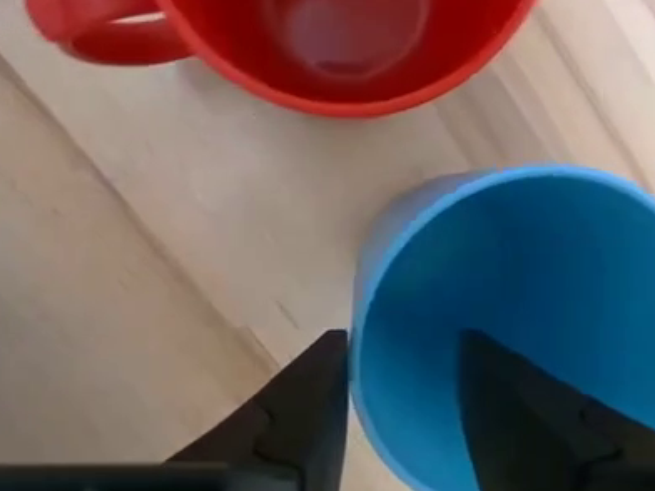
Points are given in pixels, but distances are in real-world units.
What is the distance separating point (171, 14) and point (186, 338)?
14.2 cm

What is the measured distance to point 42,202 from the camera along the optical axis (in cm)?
21.5

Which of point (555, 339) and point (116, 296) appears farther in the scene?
point (116, 296)

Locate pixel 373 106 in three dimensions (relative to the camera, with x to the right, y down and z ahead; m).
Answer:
(0.010, -0.030, 0.116)

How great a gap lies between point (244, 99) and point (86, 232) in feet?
0.267

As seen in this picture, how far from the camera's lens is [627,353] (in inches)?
4.91

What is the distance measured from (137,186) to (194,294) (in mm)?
47

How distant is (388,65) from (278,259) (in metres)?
0.084

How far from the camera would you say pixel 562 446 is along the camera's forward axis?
6.2 cm

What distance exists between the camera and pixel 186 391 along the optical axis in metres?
0.226

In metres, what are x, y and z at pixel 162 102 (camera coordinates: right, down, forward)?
(-0.061, -0.053, 0.207)

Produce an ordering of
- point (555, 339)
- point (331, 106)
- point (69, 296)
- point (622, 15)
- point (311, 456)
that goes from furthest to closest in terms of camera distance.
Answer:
point (69, 296), point (622, 15), point (555, 339), point (331, 106), point (311, 456)

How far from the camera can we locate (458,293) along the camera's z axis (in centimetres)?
20.5

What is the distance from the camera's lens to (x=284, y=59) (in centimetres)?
19.9

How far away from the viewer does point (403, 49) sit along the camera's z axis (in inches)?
7.80

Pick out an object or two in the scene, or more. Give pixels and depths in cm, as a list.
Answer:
- blue cup [538,329]: 16.5 cm
- red mug [328,20]: 19.8 cm

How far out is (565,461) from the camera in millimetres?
61

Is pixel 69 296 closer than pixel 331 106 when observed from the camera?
No
